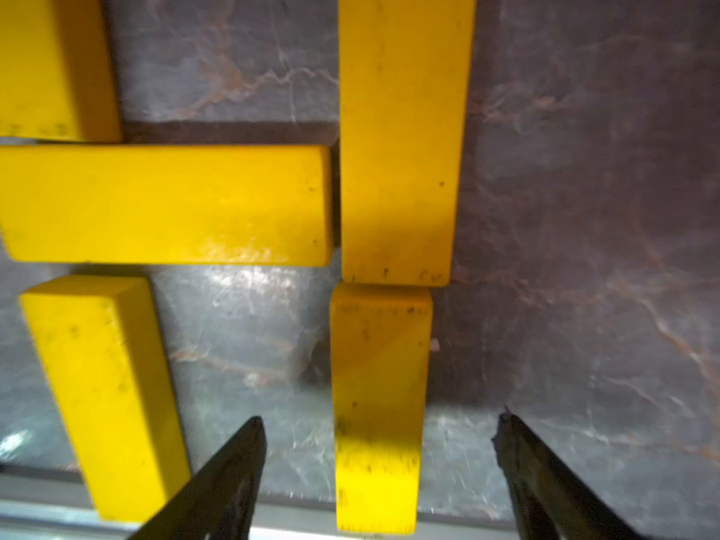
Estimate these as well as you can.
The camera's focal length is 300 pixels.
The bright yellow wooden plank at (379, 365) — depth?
Roughly 9.2 centimetres.
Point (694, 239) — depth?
Roughly 8.5 centimetres.
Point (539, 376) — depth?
Roughly 10.5 centimetres.
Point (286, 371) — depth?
Roughly 11.3 centimetres.
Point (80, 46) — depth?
Roughly 7.8 centimetres.
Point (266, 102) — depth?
Roughly 8.7 centimetres.
